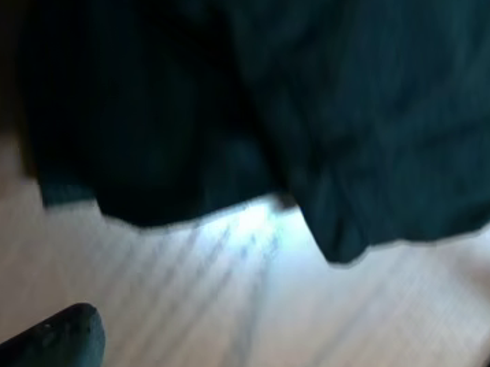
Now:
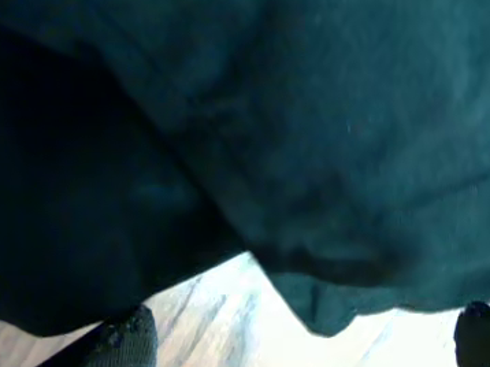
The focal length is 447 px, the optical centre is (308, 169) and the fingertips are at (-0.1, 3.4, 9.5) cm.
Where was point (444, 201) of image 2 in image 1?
[445, 144]
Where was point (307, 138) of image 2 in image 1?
[349, 88]
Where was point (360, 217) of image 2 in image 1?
[383, 155]
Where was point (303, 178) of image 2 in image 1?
[343, 120]
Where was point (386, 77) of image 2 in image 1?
[413, 45]
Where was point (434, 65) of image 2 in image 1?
[444, 38]
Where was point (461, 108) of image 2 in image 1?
[461, 72]
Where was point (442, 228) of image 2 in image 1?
[443, 166]
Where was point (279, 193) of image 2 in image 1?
[325, 132]
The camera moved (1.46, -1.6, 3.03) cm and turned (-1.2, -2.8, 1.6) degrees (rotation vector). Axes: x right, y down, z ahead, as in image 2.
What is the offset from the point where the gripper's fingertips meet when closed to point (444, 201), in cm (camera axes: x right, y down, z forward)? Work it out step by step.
Match in image 1: (445, 144)
Lens distortion: small
Without the rotation = (445, 144) rotated by (1.2, 2.8, -1.6) degrees = (469, 130)
Disparity in y = 130 - 201 = -71 px
Pixels from centre = 130 - 169 = -39 px
Depth = (focal length * move down - pixels from centre * move ahead) / disparity = (447 * (-1.6) - (-39) * 3.03) / (-71) = (-715.2 - (-118.17)) / (-71) = -597.03 / (-71) = 8.4 cm
Right of the camera = (x - centre x) * depth / focal length = (444 - 308) * 8.4 / 447 = 2.6 cm
Down from the camera = (y - centre y) * depth / focal length = (201 - 169) * 8.4 / 447 = 0.6 cm
Offset = (right, down, depth) - fingertips = (2.6, 0.6, 8.4) - (-0.1, 3.4, 9.5) = (2.7, -2.8, -1.1) cm
Would the fingertips close on that exact spot? no
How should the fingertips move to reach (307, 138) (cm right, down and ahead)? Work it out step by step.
Match in image 1: (349, 88)
Lens distortion: small
Without the rotation = (349, 88) rotated by (1.2, 2.8, -1.6) degrees = (369, 76)
Disparity in x = 369 - 307 = 62 px
Pixels from centre = 369 - 308 = 61 px
Depth = (focal length * move right - pixels from centre * move ahead) / disparity = (447 * 1.46 - 61 * 3.03) / 62 = (652.62 - 184.83) / 62 = 467.79 / 62 = 7.5 cm
Right of the camera = (x - centre x) * depth / focal length = (307 - 308) * 7.5 / 447 = 0.0 cm
Down from the camera = (y - centre y) * depth / focal length = (138 - 169) * 7.5 / 447 = -0.5 cm
Offset = (right, down, depth) - fingertips = (0.0, -0.5, 7.5) - (-0.1, 3.4, 9.5) = (0.1, -3.9, -2.0) cm
Would the fingertips close on that exact spot? no
